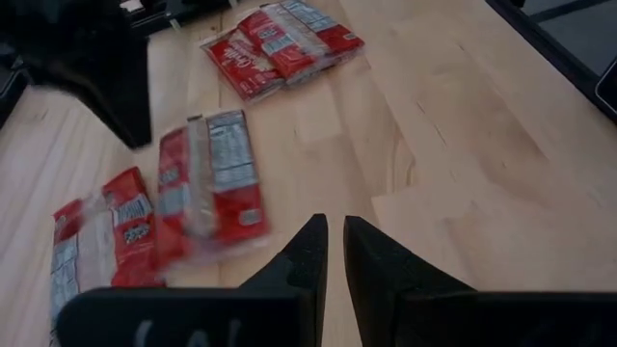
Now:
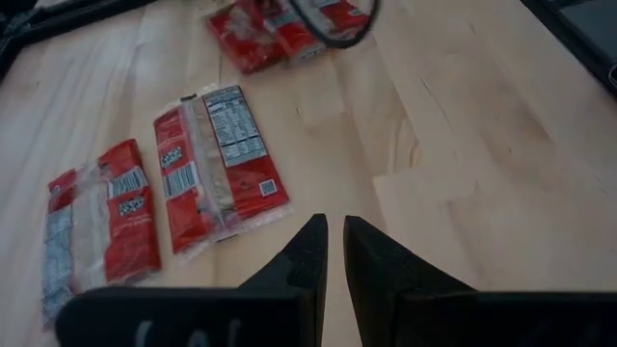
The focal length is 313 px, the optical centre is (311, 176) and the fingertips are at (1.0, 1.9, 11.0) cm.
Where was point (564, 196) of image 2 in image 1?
[561, 211]
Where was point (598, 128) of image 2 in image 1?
[589, 143]
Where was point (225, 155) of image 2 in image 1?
[217, 180]
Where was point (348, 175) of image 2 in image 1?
[345, 197]
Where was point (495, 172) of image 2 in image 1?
[491, 189]
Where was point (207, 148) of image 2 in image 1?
[202, 171]
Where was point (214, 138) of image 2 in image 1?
[209, 162]
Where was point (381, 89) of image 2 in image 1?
[376, 110]
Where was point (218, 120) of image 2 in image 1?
[217, 143]
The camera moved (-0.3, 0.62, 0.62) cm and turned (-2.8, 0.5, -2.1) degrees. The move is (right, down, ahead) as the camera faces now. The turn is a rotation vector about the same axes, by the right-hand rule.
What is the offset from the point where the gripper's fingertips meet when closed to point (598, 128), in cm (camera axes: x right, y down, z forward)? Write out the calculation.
Match in image 1: (589, 143)
Lens distortion: small
Without the rotation = (589, 143) rotated by (2.8, -0.5, 2.1) degrees = (587, 138)
Disparity in x = 587 - 598 = -11 px
Pixels from centre = 587 - 311 = 276 px
Depth = (focal length * move right - pixels from centre * move ahead) / disparity = (313 * (-0.3) - 276 * 0.62) / (-11) = (-93.9 - 171.12) / (-11) = -265.02 / (-11) = 24.1 cm
Right of the camera: about 22.4 cm
Down from the camera: about -3.8 cm
From the fingertips = (right, down, depth) - fingertips = (22.4, -3.8, 24.1) - (1.0, 1.9, 11.0) = (21.4, -5.7, 13.1) cm
Between the fingers? no
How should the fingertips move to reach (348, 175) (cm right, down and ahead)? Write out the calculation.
Match in image 1: (345, 197)
Lens distortion: small
Without the rotation = (345, 197) rotated by (2.8, -0.5, 2.1) degrees = (342, 183)
Disparity in y = 183 - 175 = 8 px, too small to triangulate
Estimated depth: about 26.8 cm
Right of the camera = (x - centre x) * depth / focal length = (348 - 311) * 26.8 / 313 = 3.2 cm
Down from the camera = (y - centre y) * depth / focal length = (175 - 176) * 26.8 / 313 = -0.1 cm
From the fingertips = (right, down, depth) - fingertips = (3.2, -0.1, 26.8) - (1.0, 1.9, 11.0) = (2.2, -2.0, 15.8) cm
Between the fingers? no
